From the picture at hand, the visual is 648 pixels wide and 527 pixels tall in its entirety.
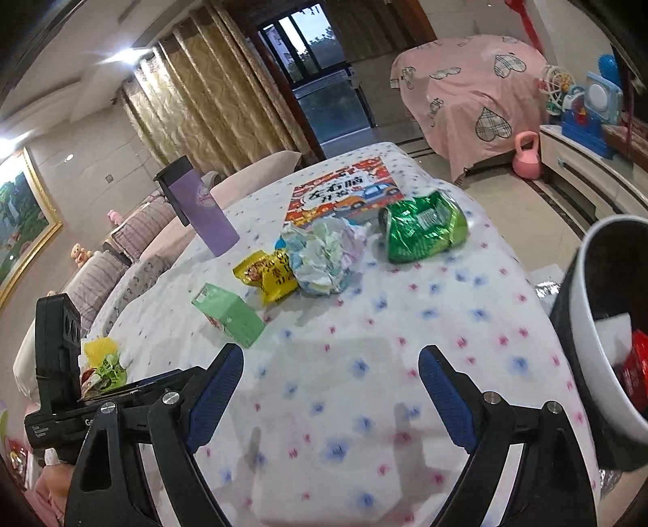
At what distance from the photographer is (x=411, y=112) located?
142.8 centimetres

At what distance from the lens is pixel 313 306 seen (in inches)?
9.55

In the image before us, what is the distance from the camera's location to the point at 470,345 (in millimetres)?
148

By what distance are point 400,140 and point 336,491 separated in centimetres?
275.1

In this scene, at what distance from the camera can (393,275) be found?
0.744ft

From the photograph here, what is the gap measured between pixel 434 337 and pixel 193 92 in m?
2.692

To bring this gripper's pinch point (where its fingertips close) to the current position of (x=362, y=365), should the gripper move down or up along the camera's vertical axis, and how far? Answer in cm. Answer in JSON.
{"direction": "down", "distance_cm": 2.8}

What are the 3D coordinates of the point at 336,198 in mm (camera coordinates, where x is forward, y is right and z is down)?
(335, 10, -111)

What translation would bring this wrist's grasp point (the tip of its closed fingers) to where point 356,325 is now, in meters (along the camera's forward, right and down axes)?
(0.077, 0.021, 0.003)

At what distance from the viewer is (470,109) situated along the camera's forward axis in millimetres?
875

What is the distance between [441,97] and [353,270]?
4.467ft

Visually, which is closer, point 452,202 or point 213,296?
point 452,202

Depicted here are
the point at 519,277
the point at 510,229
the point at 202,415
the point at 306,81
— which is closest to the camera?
the point at 202,415

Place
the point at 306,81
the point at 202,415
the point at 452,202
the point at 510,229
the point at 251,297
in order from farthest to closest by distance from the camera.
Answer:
the point at 306,81 → the point at 510,229 → the point at 251,297 → the point at 452,202 → the point at 202,415

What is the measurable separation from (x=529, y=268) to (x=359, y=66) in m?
3.349

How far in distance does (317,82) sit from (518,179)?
3112mm

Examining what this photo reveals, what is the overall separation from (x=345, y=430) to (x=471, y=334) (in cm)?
10.9

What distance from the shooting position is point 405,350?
0.558ft

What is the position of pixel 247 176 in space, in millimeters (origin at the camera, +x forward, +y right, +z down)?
(1699, -619, -768)

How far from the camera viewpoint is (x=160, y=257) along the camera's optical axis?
157.9cm

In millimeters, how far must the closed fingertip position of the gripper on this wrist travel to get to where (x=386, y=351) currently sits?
66

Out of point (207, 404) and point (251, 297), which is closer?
point (207, 404)

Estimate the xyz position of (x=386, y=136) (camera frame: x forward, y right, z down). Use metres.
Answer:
(2.562, 0.674, -1.678)

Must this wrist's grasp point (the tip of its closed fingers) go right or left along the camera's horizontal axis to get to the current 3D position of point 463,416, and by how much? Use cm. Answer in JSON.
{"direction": "right", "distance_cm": 4.3}

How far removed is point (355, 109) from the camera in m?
2.975

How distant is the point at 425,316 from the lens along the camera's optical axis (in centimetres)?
18.3

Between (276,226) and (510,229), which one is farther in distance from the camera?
(510,229)
